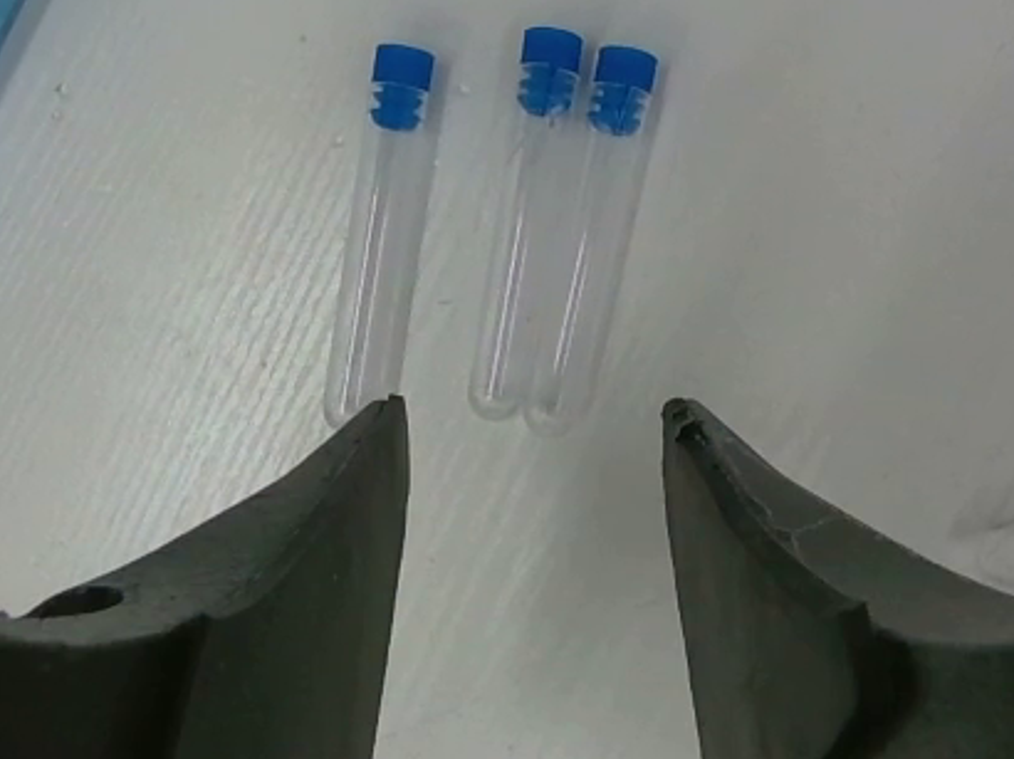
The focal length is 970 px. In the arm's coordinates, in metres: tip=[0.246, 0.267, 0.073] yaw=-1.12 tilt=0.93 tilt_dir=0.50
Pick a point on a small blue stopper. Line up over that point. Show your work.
Small blue stopper: pixel (401, 72)
Spot straight below the gripper: (554, 398)
Error right in the image ≈ -0.032 m
Error up in the image ≈ 0.069 m
Image right, in the arm's axes = (cos(yaw), sin(yaw)) = (cos(-1.12), sin(-1.12)) = (0.436, -0.900)
Image up, in the arm's axes = (-sin(yaw), cos(yaw)) = (0.900, 0.436)
Move = error right × image right + error up × image up = -0.032 × (0.436, -0.900) + 0.069 × (0.900, 0.436) = (0.048, 0.059) m
New position = tip + move = (0.246, 0.267) + (0.048, 0.059) = (0.294, 0.326) m
Distance to move = √(0.048² + 0.059²) = 0.076 m
Already lined up (within 0.02 m)? 0.076 ≥ 0.02, so no
